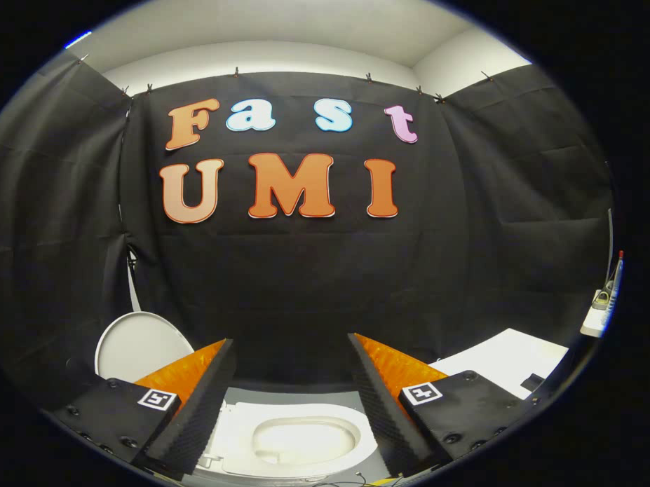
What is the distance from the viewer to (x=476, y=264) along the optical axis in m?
1.150

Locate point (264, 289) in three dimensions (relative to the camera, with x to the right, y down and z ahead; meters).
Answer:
(-0.289, 0.259, 1.069)

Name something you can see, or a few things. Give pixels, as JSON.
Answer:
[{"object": "white rounded toilet lid", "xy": [140, 344]}]

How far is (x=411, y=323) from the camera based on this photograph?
1199 mm

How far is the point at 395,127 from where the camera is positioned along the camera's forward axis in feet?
3.809

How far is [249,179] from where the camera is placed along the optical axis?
100.7cm

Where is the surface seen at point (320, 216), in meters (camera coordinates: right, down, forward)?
(-0.021, -0.148, 1.082)

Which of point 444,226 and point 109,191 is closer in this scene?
point 109,191

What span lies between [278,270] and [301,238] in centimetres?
20.9

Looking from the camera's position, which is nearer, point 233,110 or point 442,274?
point 233,110

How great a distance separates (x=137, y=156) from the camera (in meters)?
0.857

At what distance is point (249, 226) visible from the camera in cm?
102.7

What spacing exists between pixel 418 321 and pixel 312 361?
2.201 ft

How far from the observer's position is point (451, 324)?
121.5 centimetres

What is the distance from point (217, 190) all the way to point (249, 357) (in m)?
1.057

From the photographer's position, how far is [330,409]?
557 mm

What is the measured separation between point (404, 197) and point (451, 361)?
3.069 feet

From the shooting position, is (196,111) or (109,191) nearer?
(109,191)
